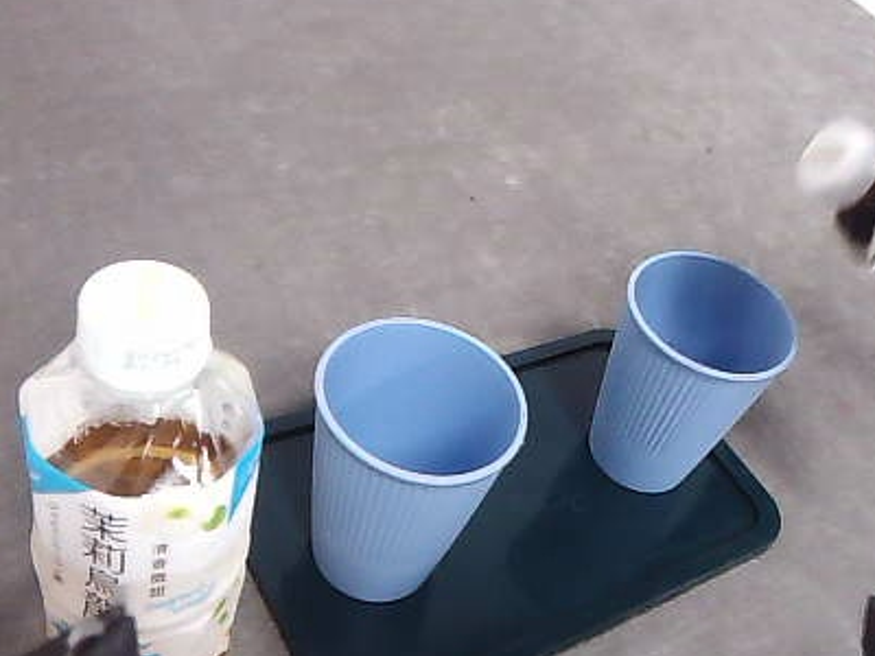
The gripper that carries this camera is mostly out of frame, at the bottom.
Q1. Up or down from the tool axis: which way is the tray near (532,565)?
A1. down

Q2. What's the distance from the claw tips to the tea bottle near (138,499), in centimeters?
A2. 16.6 centimeters

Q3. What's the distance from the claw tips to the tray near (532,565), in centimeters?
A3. 36.4 centimeters

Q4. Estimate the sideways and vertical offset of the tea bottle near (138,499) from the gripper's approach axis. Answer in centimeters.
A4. left by 9.6 centimeters, down by 4.6 centimeters

